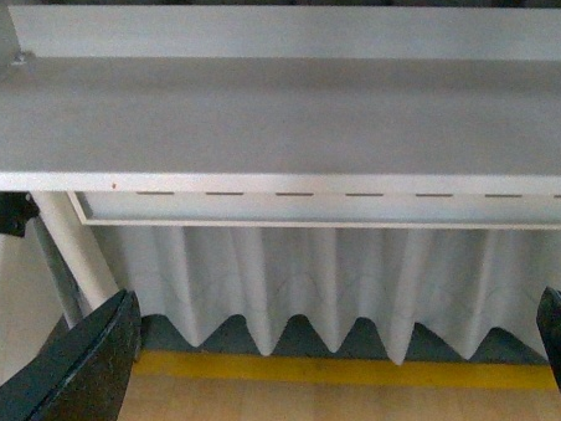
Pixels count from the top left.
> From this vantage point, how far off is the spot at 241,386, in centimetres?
I'd say 86.1 centimetres.
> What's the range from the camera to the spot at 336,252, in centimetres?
The depth is 82.3 centimetres.
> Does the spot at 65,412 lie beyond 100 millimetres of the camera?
no
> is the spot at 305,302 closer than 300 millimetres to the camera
no
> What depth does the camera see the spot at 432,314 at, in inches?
About 32.8 inches.
